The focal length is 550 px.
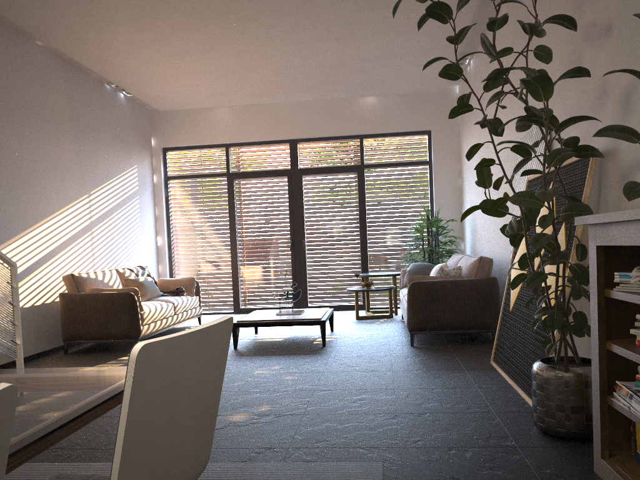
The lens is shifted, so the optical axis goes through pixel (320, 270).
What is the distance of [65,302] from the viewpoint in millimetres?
6159

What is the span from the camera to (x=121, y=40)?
19.7ft

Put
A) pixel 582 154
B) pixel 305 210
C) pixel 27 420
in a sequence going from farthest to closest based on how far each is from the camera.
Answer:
pixel 305 210
pixel 582 154
pixel 27 420

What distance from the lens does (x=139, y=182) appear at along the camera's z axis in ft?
29.1

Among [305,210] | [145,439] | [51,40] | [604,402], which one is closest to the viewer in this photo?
[145,439]

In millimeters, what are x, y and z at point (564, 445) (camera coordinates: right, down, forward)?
(1264, 909, 2866)

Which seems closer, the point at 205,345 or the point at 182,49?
the point at 205,345

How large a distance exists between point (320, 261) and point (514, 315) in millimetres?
5239

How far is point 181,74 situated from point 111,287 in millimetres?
2910

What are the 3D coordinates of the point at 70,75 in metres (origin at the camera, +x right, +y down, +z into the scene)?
(-3.14, -2.45, 6.98)

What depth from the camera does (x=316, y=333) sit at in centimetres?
698

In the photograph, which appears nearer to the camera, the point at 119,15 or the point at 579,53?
the point at 579,53

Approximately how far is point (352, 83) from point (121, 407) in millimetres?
7586

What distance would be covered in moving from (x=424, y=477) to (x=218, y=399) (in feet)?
4.84

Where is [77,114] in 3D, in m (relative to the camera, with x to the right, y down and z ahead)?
(-3.11, -2.00, 7.09)

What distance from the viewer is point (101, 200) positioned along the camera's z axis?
25.0 feet

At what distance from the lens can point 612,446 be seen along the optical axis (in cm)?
251

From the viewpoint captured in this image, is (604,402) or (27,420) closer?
(27,420)

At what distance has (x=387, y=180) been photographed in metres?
9.22

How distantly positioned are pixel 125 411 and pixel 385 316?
7.23m

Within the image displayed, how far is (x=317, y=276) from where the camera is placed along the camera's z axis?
941cm

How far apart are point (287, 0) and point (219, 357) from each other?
4741 millimetres

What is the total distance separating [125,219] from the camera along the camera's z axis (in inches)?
328
